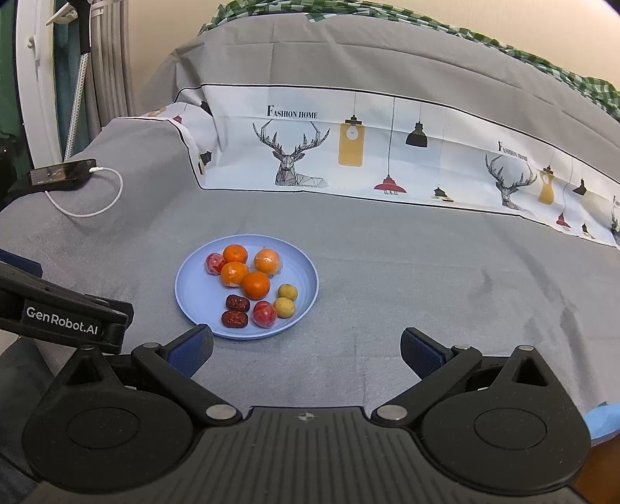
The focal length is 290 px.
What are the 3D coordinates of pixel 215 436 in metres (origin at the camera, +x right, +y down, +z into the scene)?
(-0.018, 0.035, 0.048)

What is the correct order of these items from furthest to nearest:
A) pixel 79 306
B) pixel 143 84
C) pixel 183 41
1. pixel 143 84
2. pixel 183 41
3. pixel 79 306

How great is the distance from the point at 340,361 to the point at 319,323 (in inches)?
2.42

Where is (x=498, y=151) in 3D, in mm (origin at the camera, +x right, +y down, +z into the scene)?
(515, -295, 619)

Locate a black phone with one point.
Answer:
(64, 173)

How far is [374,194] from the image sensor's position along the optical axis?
0.651 meters

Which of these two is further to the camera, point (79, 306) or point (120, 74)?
point (120, 74)

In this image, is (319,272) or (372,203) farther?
(372,203)

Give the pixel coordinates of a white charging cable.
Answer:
(109, 206)

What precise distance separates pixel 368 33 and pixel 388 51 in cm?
7.2

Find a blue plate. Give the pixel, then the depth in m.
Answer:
(198,287), 0.393 m

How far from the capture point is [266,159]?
2.279 ft

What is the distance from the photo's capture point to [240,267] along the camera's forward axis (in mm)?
398

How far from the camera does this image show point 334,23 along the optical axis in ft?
1.811

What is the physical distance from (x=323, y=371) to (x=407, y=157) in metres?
0.586

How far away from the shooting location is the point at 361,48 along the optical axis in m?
0.570

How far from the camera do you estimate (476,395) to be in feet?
0.188

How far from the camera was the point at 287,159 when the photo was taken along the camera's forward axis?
69.6 centimetres

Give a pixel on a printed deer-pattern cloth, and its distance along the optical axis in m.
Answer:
(388, 155), 0.687 m

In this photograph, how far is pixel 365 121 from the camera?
0.656 meters

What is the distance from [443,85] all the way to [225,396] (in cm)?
79.0
